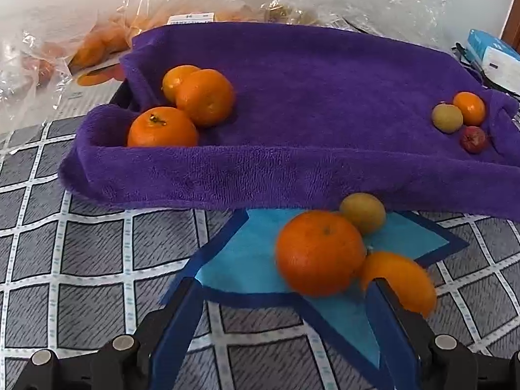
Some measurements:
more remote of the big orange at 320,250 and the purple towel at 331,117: purple towel
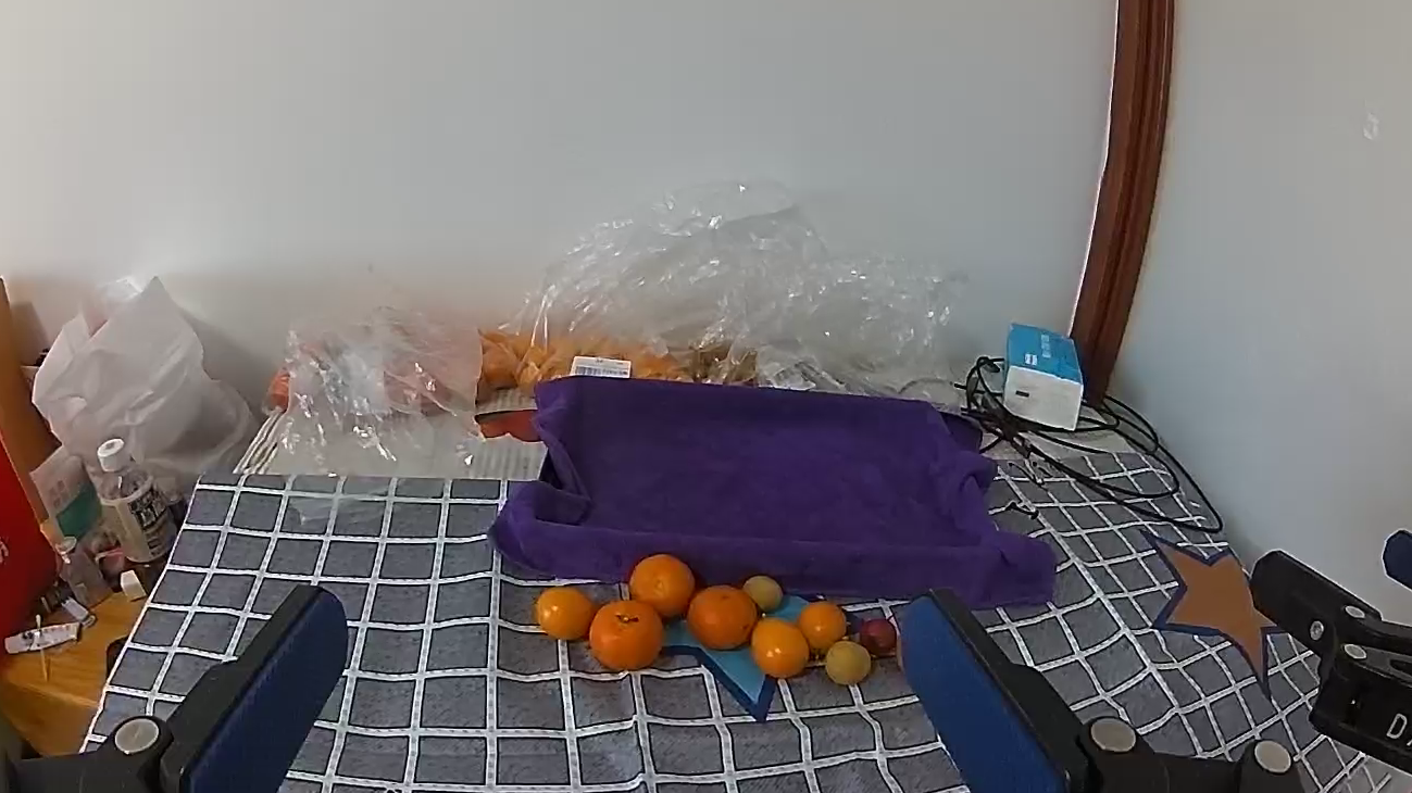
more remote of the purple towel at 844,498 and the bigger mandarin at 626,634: purple towel
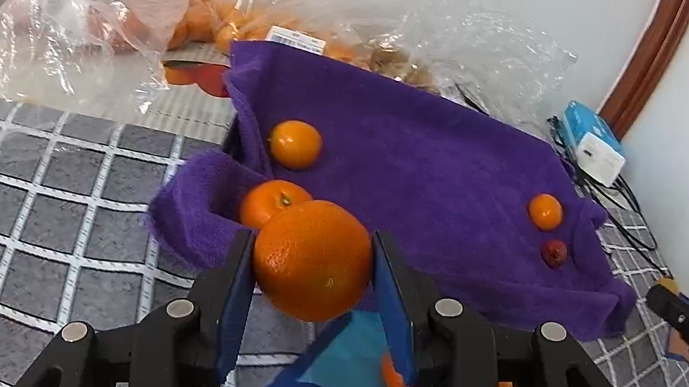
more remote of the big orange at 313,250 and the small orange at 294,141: small orange
